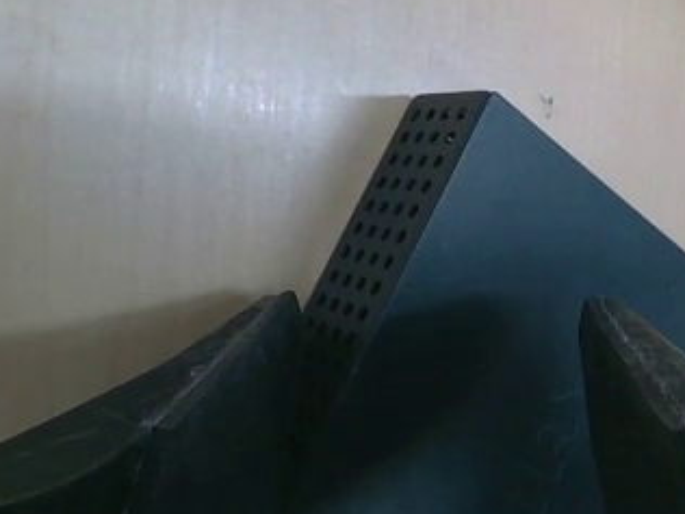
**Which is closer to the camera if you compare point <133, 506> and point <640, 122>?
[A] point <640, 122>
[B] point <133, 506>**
[B]

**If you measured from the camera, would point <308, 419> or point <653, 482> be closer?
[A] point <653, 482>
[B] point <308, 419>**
[A]

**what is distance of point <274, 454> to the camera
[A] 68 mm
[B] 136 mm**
[B]

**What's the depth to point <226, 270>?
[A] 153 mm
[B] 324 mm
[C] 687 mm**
[A]

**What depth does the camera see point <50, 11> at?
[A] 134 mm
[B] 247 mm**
[A]

